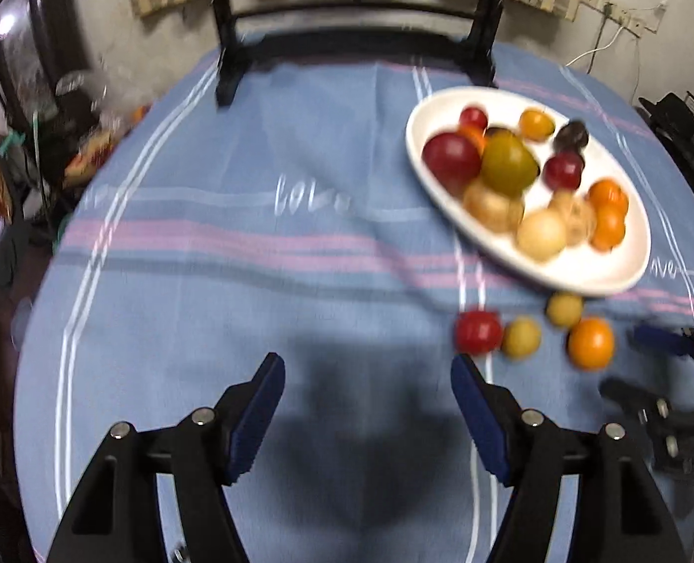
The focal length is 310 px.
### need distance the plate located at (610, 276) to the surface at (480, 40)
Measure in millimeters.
My estimate is 339 mm.

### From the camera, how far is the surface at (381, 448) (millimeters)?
About 148 mm.

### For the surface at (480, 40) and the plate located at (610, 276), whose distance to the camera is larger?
The surface at (480, 40) is deeper.

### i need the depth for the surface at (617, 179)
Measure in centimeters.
The depth is 21.8 cm.

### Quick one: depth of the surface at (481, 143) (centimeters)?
Its depth is about 20.7 cm.

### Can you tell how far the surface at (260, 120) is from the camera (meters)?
Close to 0.281 m.

